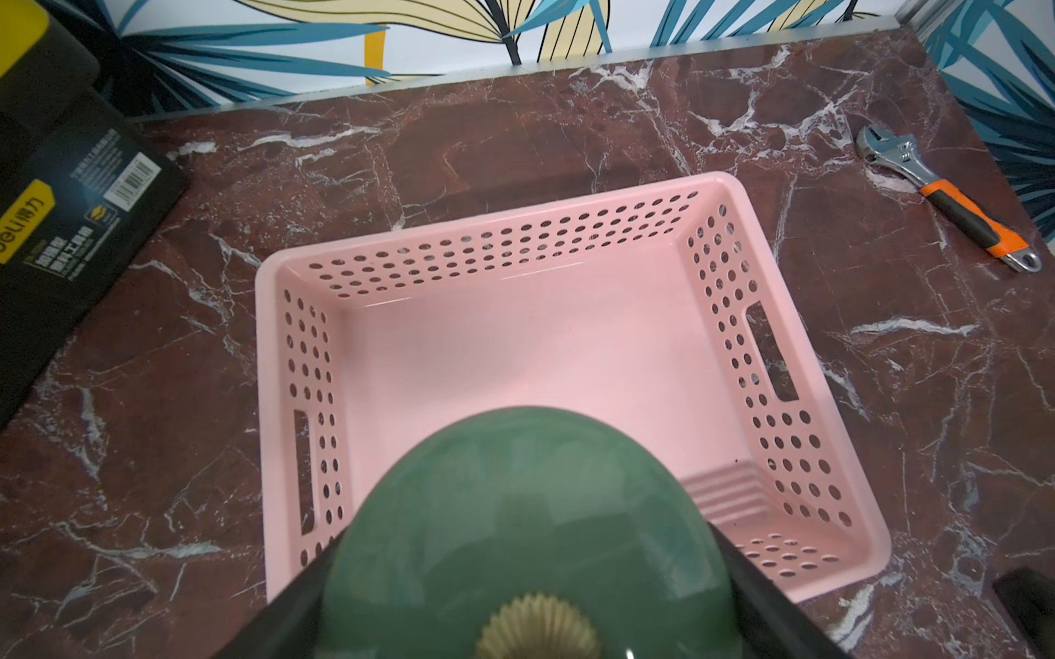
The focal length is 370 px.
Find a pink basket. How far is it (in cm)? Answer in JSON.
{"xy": [584, 305], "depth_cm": 32.6}
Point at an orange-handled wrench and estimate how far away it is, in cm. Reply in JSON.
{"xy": [888, 149], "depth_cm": 38.5}
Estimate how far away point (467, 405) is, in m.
0.298
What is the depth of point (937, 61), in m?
0.488
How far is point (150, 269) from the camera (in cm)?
31.5
